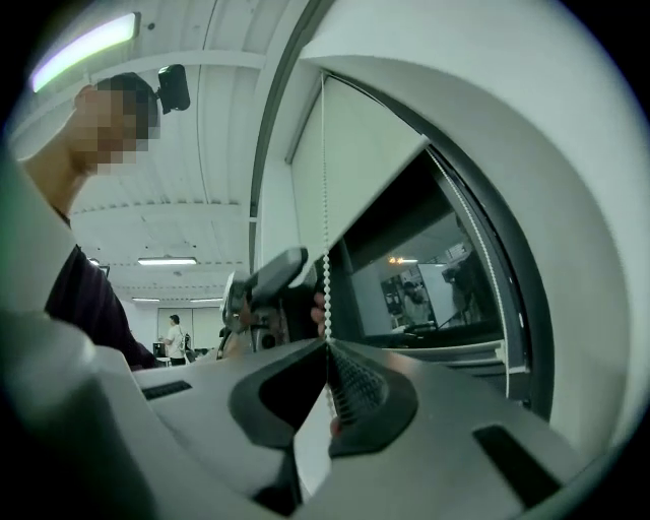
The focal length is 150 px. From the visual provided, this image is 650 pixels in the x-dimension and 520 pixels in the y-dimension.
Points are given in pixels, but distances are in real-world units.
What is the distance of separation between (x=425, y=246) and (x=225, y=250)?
10.781ft

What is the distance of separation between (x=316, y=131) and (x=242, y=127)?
0.867 meters

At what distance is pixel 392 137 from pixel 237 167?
168.1 cm

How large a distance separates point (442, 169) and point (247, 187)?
77.64 inches

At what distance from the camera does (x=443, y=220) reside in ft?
0.963

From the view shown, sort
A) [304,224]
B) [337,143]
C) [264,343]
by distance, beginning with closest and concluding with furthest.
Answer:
[264,343], [337,143], [304,224]

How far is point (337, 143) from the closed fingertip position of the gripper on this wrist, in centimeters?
73.7

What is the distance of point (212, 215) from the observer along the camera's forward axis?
181.4 centimetres

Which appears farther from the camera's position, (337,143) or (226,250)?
(226,250)

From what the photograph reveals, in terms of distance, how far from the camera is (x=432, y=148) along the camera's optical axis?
25.6 centimetres

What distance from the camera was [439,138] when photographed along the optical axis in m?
0.216

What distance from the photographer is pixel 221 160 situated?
125.1 centimetres

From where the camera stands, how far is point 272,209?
902mm

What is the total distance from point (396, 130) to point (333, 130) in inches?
16.01

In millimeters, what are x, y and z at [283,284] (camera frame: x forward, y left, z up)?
(167, 47, -27)

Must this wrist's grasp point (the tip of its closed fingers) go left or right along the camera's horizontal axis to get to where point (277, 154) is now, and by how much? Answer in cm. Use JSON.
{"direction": "left", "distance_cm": 39.8}

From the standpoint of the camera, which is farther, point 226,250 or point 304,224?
point 226,250

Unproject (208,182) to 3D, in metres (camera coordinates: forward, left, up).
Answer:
(1.422, 1.369, 0.920)

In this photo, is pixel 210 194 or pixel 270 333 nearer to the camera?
pixel 270 333

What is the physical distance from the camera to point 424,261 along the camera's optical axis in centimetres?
34.7

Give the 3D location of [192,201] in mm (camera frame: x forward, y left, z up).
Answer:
(1575, 1761, 784)

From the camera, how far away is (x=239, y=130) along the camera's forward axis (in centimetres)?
103.5

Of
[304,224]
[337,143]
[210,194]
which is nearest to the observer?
[337,143]

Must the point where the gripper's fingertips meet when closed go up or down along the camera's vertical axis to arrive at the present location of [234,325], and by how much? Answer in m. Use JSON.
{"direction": "down", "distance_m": 0.033}

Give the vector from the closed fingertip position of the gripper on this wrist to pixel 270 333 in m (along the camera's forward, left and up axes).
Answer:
(0.071, 0.063, -0.039)

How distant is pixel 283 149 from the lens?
1080 millimetres

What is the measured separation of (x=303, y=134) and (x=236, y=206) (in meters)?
1.441
